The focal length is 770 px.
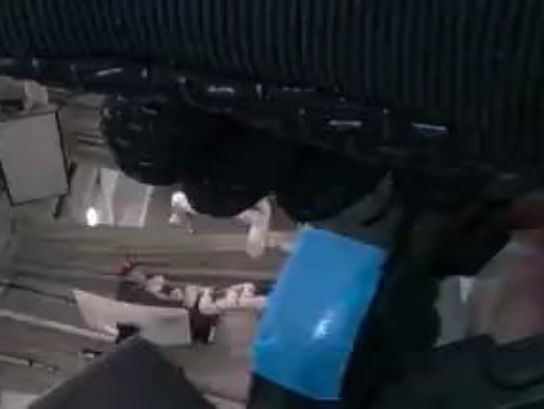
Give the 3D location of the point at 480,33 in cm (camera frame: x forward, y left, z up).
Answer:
(6.0, -1.5, 1.3)

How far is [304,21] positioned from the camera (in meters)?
0.065

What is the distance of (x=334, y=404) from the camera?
0.572ft

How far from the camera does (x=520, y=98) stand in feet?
0.195

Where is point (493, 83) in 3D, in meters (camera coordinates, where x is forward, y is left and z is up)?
(0.060, -0.017, 0.009)

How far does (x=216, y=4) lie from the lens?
67mm

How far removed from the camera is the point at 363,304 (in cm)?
17.1

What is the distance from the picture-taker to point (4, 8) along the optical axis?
7.4 centimetres

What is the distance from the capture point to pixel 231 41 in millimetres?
68

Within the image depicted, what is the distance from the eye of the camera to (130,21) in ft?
0.231

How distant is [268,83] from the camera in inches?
2.69
